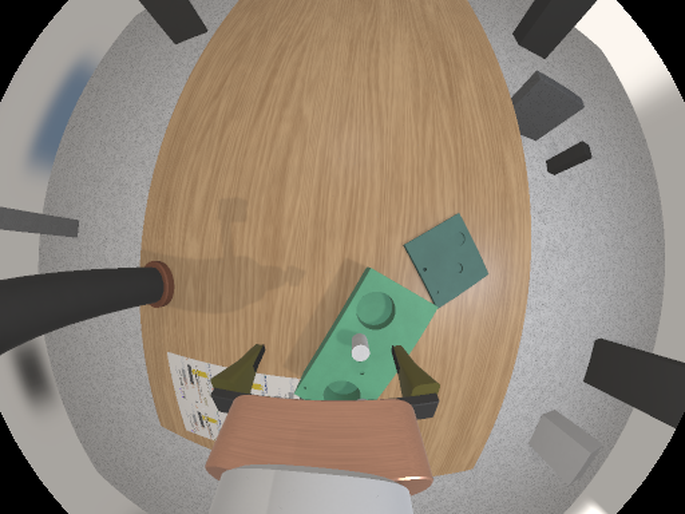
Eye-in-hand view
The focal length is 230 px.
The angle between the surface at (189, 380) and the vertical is 90°.
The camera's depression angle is 87°.
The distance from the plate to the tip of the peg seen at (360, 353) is 4.1 centimetres.
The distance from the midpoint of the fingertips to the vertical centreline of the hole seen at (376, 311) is 4.4 centimetres.
